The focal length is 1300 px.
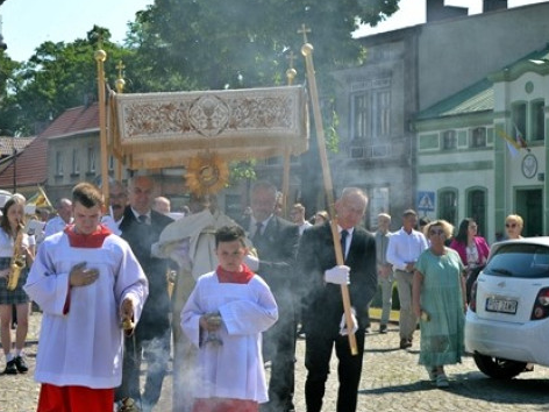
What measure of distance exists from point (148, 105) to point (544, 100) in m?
29.7

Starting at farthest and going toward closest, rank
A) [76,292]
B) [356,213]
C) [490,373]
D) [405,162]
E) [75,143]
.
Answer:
[75,143] > [405,162] > [490,373] > [356,213] > [76,292]

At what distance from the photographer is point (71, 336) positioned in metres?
8.17

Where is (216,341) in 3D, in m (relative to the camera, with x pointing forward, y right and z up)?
(8.35, -0.37, -0.87)

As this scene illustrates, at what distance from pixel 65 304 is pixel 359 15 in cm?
3198

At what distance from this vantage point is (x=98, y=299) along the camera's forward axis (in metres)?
8.31

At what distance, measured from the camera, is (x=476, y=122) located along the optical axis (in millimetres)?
42280

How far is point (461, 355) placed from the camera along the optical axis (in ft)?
47.7

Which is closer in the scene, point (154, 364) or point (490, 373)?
point (154, 364)

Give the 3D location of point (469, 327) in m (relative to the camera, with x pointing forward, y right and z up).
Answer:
(13.93, 2.05, -1.28)

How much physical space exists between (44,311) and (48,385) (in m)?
0.51

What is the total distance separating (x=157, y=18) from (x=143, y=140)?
29.5 m

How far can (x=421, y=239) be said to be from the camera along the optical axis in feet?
60.6

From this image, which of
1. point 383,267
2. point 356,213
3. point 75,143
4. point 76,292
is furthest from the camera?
point 75,143

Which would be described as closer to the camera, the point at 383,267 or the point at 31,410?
the point at 31,410

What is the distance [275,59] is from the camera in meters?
35.8

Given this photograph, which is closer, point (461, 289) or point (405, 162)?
point (461, 289)

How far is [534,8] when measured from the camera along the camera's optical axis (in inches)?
1812

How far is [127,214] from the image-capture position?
34.9ft

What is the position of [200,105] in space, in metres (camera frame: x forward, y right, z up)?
(10.82, -0.62, 0.84)

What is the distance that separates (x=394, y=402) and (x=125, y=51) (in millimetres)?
55312

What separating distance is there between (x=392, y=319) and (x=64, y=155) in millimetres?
45101

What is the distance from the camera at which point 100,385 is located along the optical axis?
8.08m
